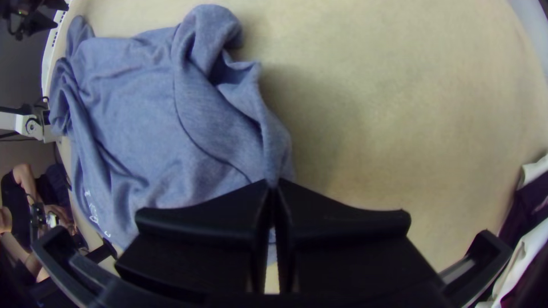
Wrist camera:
(1) Judging from the image, how far is the spot at pixel 295,145 from the spot at pixel 168,93 in cm? Digits only.
Solution: 11.2
(2) Which lies at a shorter distance from the camera: the spot at pixel 301,288 or the spot at pixel 160,187?
Solution: spot at pixel 301,288
(3) Which is the more faraway one, the spot at pixel 372,170 or the spot at pixel 133,55?
Solution: spot at pixel 133,55
(4) From the viewpoint of this shot, is the spot at pixel 295,145 under 8 cm away? (yes/no)
Solution: No.
(5) From where this photo was taken, how far away is the spot at pixel 234,93 in cm? Digits only.
Solution: 12.1
(6) Judging from the image, how far is the spot at pixel 234,93 from the spot at pixel 133,55 in cm? Digits only.
Solution: 12.3
(7) Along the viewing direction, how far away is the spot at pixel 168,93 in cm? Digits only.
Solution: 14.5
(8) how far is it the spot at pixel 372,170 to the spot at pixel 160,187
(Unit: cm) Digits only.
Solution: 17.6
